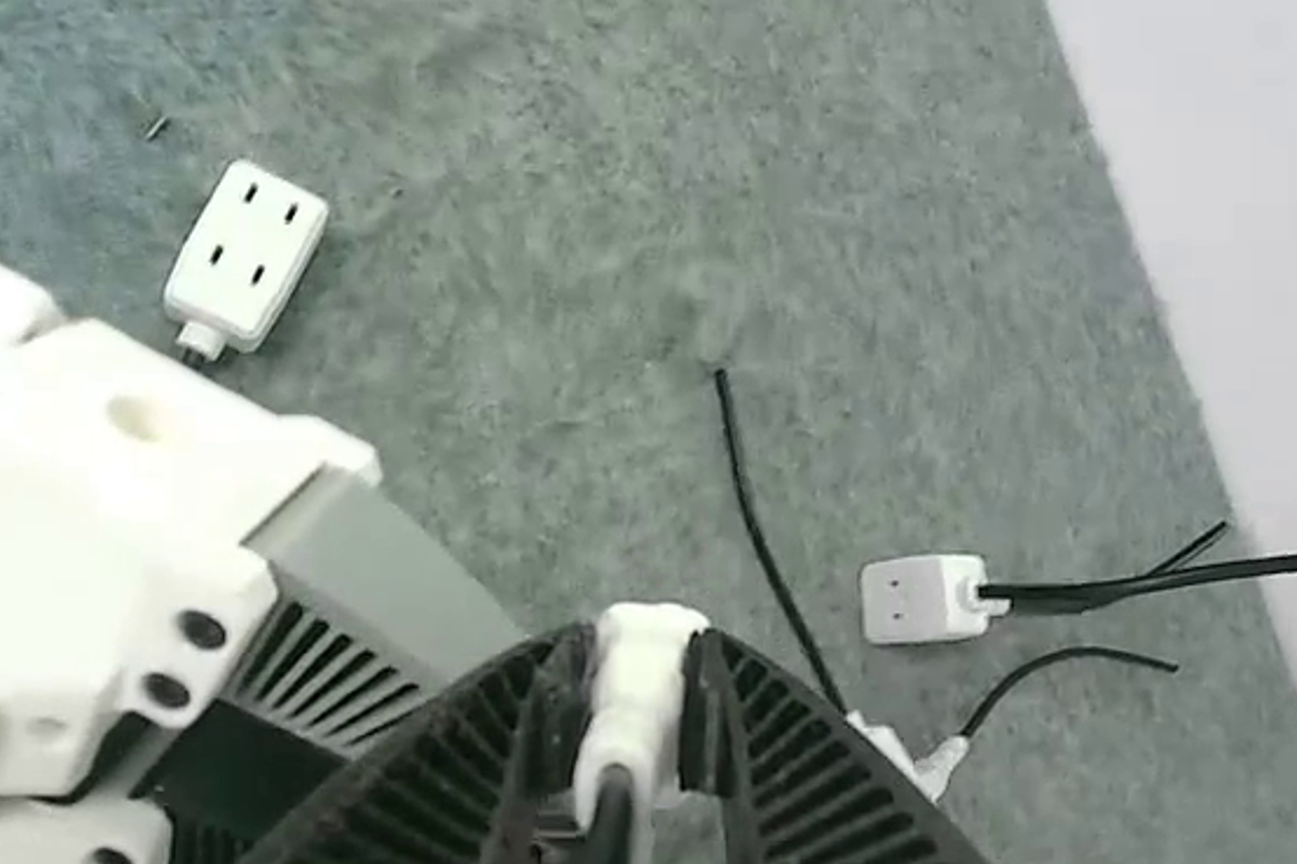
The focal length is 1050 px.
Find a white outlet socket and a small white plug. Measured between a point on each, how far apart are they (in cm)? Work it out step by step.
White outlet socket: at (249, 258), depth: about 30.5 cm
Small white plug: at (644, 712), depth: about 11.9 cm
Difference in the image plane: about 15.3 cm
Depth difference = 30.5 - 11.9 = 18.6 cm
Total distance = sqrt(difference in the image plane^2 + depth difference^2) = sqrt(15.3^2 + 18.6^2) = 24.1 cm
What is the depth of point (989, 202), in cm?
47.2
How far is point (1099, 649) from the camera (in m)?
0.45
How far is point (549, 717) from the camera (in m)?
0.11
